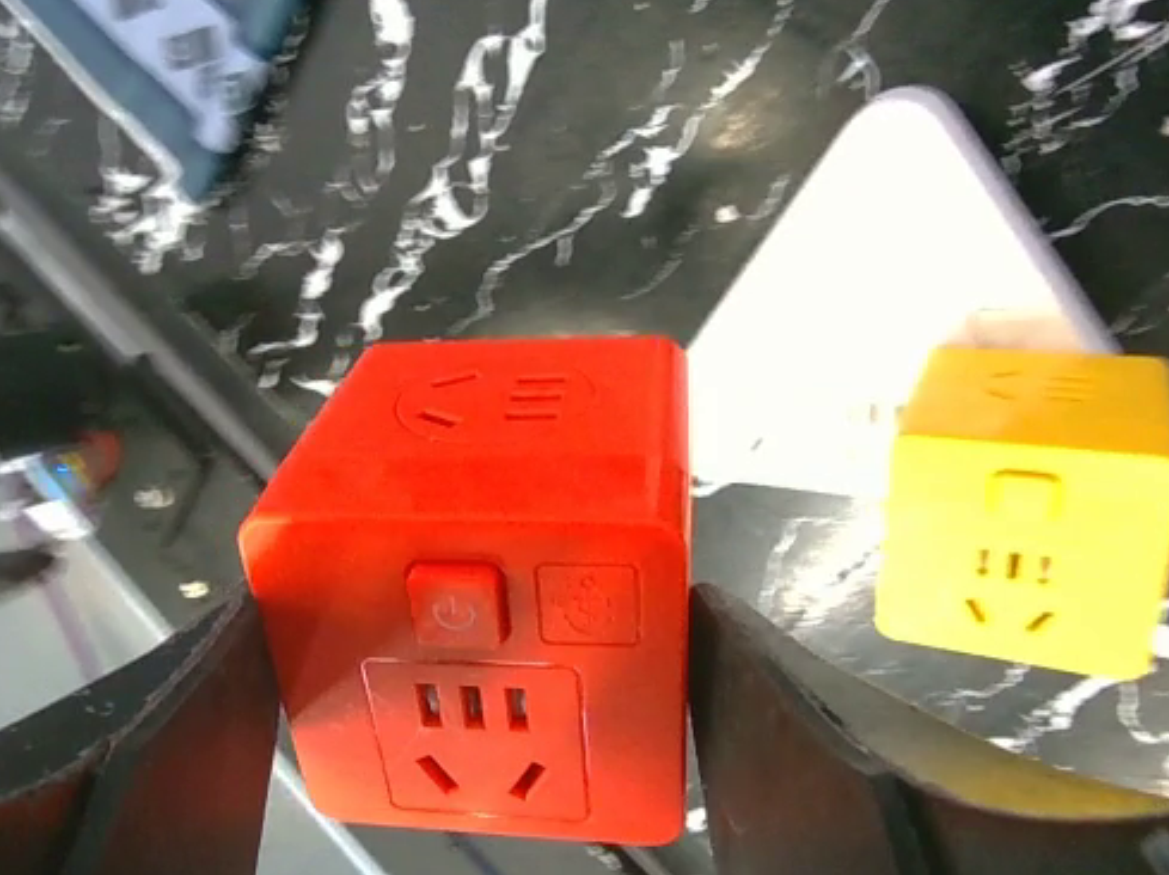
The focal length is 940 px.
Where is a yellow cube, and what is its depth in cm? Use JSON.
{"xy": [1031, 508], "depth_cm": 20.8}
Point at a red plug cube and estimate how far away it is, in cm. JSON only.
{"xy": [476, 584], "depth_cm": 11.9}
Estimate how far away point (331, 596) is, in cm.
12.7
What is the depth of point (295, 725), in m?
0.140
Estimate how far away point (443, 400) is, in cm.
14.7
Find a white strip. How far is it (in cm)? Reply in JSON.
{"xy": [847, 297], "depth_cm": 26.6}
